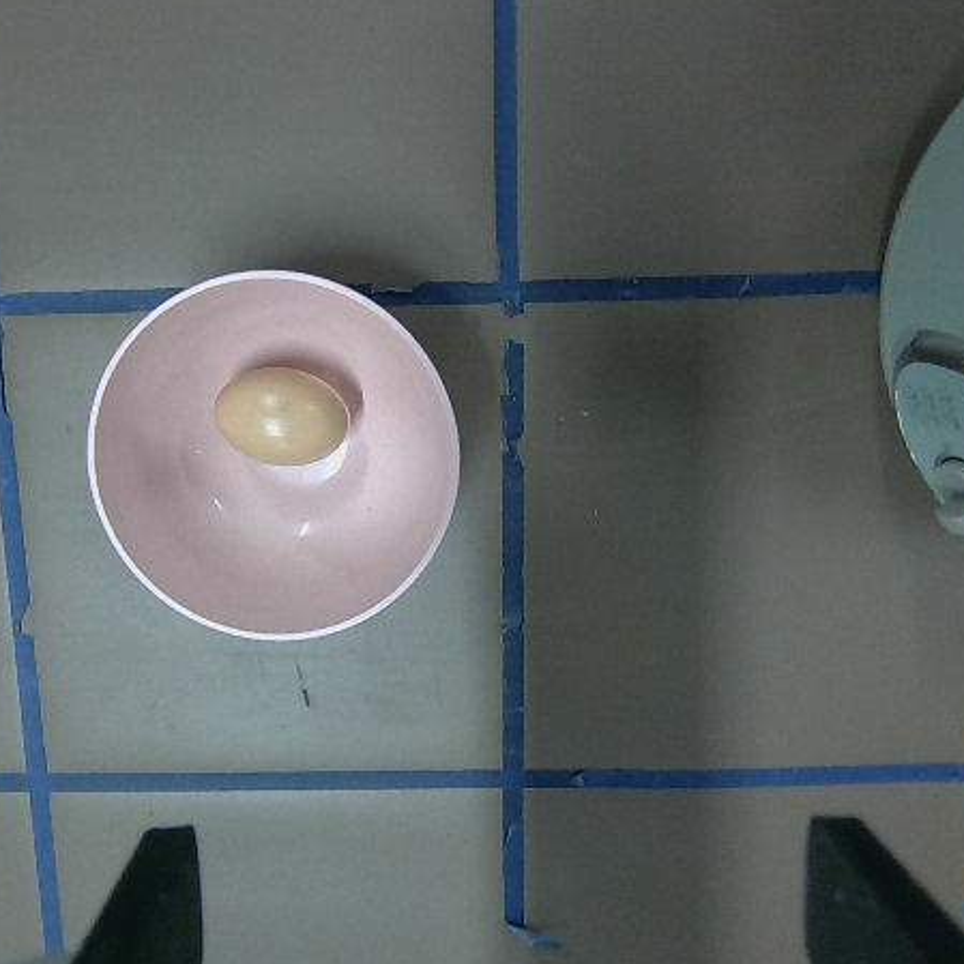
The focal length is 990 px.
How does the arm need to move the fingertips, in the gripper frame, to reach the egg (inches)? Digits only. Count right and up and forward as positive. (-3, 2, 10)
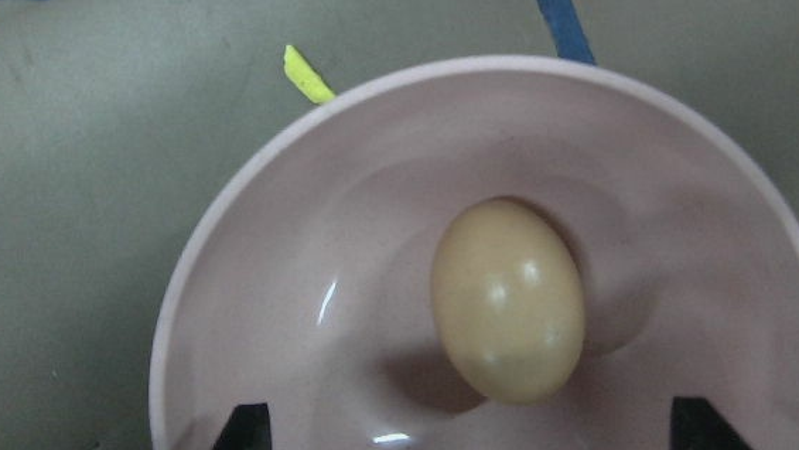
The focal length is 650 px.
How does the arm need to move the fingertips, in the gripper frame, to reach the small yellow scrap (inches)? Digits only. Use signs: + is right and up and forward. (-2, 3, 2)
